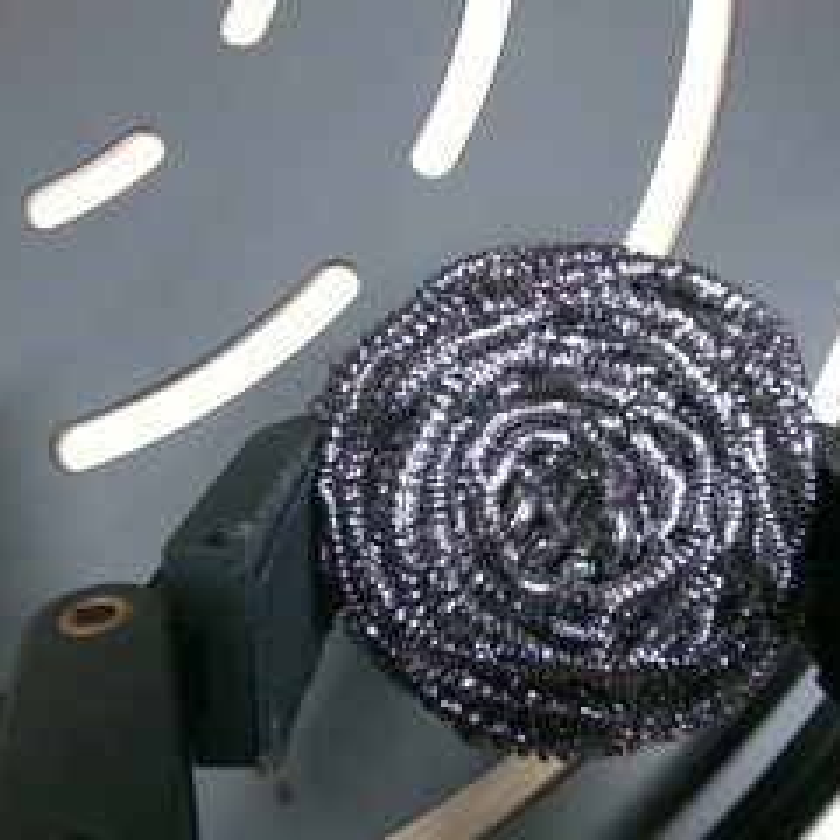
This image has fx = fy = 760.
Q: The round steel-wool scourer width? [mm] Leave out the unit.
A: 53
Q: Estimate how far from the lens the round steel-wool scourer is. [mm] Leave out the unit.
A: 80
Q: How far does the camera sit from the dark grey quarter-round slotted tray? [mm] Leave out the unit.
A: 127
